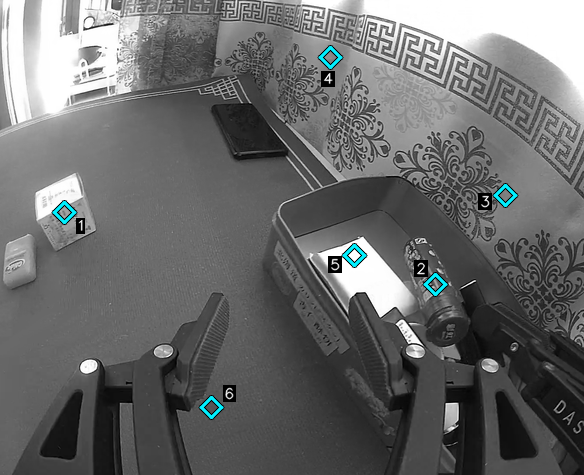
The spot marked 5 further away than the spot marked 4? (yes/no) No
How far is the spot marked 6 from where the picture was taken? 0.15 m
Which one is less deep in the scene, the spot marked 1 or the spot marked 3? The spot marked 1
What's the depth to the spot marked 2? 0.17 m
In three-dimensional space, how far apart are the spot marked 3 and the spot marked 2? 0.13 m
